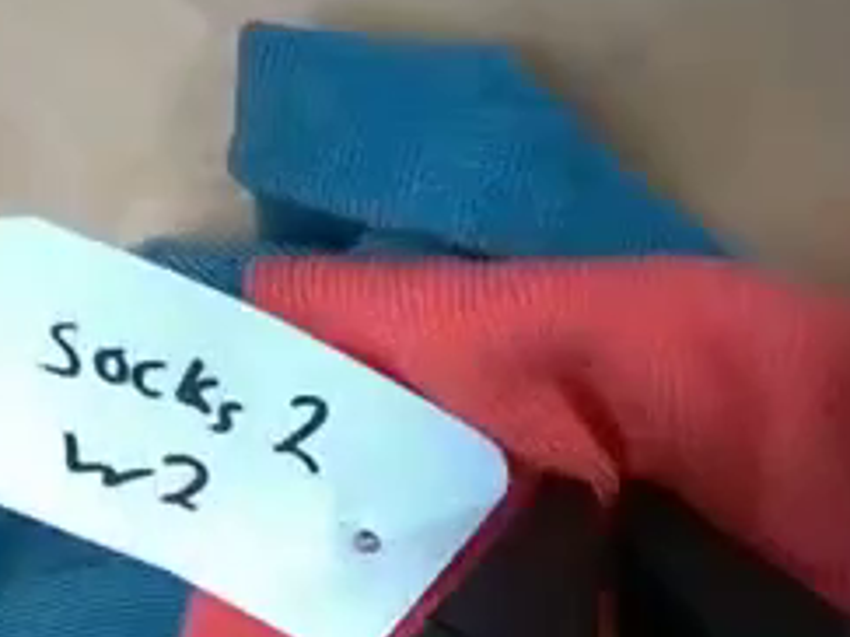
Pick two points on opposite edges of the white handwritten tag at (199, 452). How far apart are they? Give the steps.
Actual size ≈ 2.8 cm
Endpoints: (149, 566), (261, 313)
Apparent size = √((261 − 149)² + (566 − 313)²) = 277 px
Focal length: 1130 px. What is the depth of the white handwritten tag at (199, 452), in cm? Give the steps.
Distance from the camera = focal length × actual size ÷ apparent size = 1130 × 2.8 ÷ 277 = 11.4 cm
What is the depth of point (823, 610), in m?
0.076
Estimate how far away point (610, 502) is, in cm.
10.2
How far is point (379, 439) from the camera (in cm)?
10.6
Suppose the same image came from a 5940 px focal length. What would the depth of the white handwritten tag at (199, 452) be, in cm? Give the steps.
Distance from the camera = focal length × actual size ÷ apparent size = 5940 × 2.8 ÷ 277 = 60.0 cm
